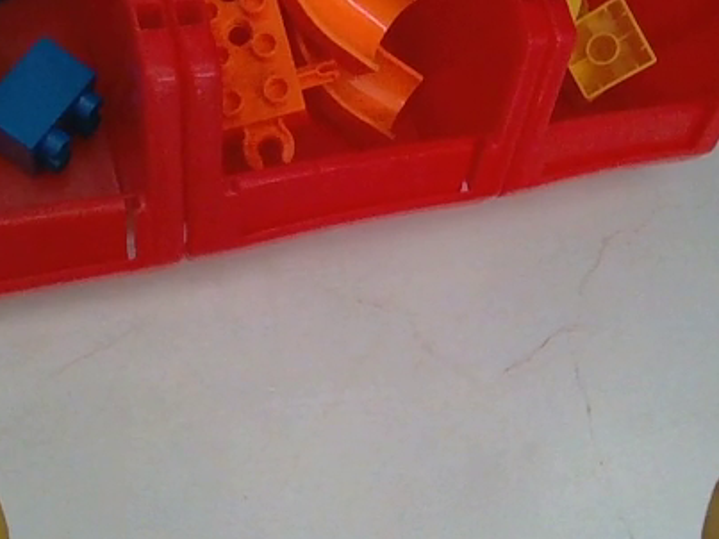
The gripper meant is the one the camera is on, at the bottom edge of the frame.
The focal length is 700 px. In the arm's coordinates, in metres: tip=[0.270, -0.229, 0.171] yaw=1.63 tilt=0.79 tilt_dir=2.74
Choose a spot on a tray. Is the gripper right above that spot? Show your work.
Tray: at (359, 191)
Where the gripper would land: (165, 462)
Error right in the image ≈ 0.051 m
Error up in the image ≈ 0.086 m
Image right, in the arm's axes = (cos(yaw), sin(yaw)) = (cos(1.63), sin(1.63)) = (-0.059, 0.998)
Image up, in the arm's axes = (-sin(yaw), cos(yaw)) = (-0.998, -0.059)
Move = error right · image right + error up · image up = 0.051 · (-0.059, 0.998) + 0.086 · (-0.998, -0.059) = (-0.089, 0.046) m
New position = tip + move = (0.270, -0.229) + (-0.089, 0.046) = (0.181, -0.183) m
Distance to move = √((-0.089)² + 0.046²) = 0.100 m
Lined up (within 0.02 m)? 0.100 ≥ 0.02, so no
